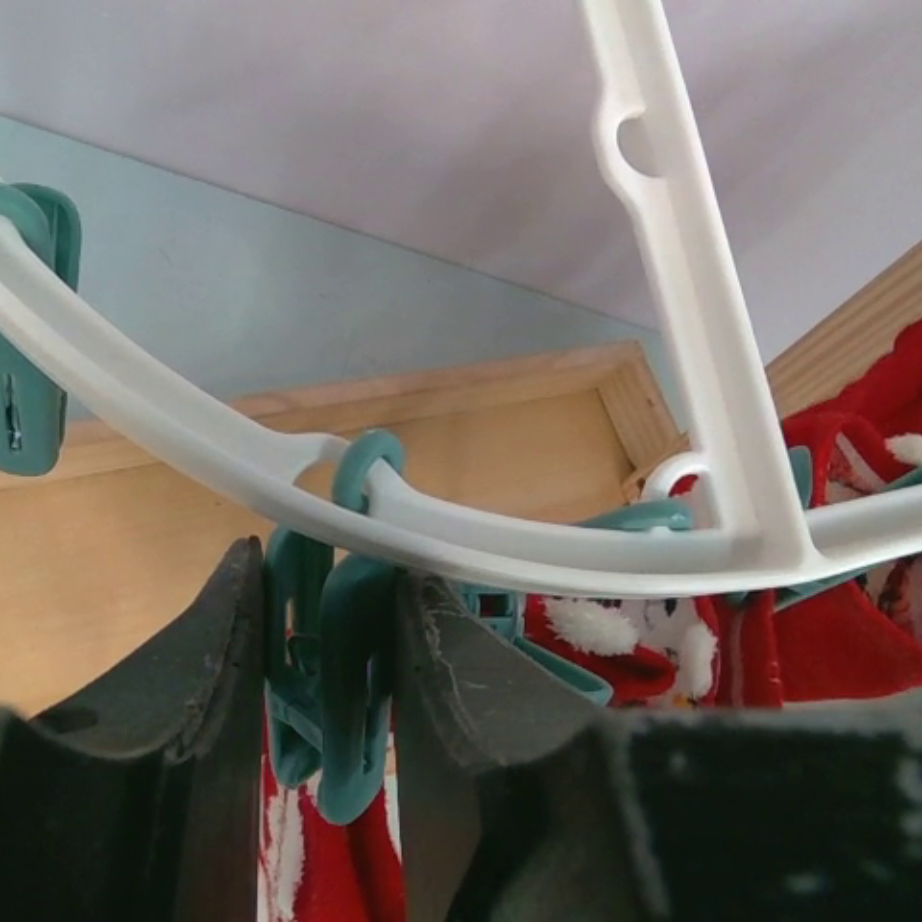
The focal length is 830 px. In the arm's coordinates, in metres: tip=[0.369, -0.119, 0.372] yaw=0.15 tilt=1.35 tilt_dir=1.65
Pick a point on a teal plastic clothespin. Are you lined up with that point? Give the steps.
Teal plastic clothespin: at (18, 402)
Going straight down, the gripper lands at: (333, 562)
Offset right in the image ≈ -0.058 m
Offset up in the image ≈ 0.020 m
Image right, in the arm's axes = (cos(yaw), sin(yaw)) = (cos(0.15), sin(0.15)) = (0.989, 0.149)
Image up, in the arm's axes = (-sin(yaw), cos(yaw)) = (-0.149, 0.989)
Move = offset right × image right + offset up × image up = -0.058 × (0.989, 0.149) + 0.020 × (-0.149, 0.989) = (-0.060, 0.011) m
Target = tip + move = (0.369, -0.119) + (-0.060, 0.011) = (0.309, -0.108) m
Length of the move = √((-0.060)² + 0.011²) = 0.061 m
Lined up (within 0.02 m)? 0.061 ≥ 0.02, so no
